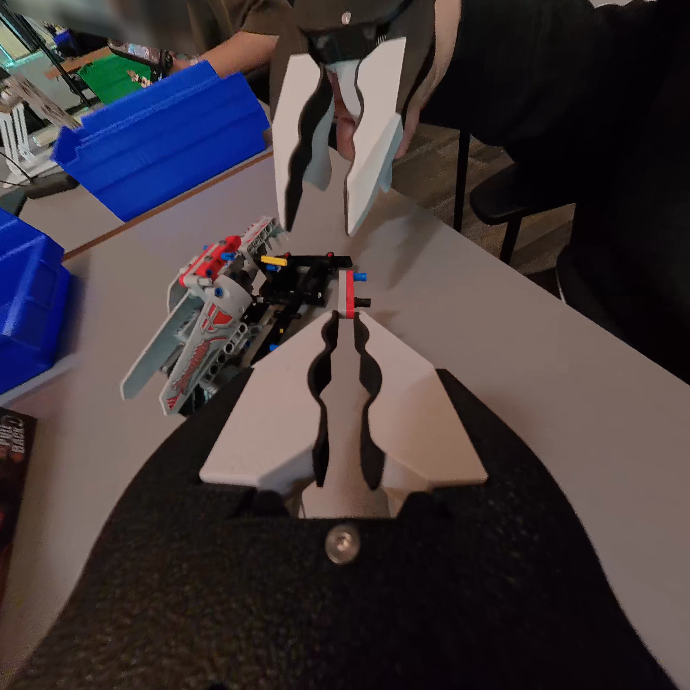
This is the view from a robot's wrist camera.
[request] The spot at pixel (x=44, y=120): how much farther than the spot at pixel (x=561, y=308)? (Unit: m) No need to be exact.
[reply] about 2.71 meters
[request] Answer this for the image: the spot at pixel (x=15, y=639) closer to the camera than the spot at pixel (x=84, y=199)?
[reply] yes
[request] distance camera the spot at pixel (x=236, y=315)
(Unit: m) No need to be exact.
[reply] about 0.18 meters
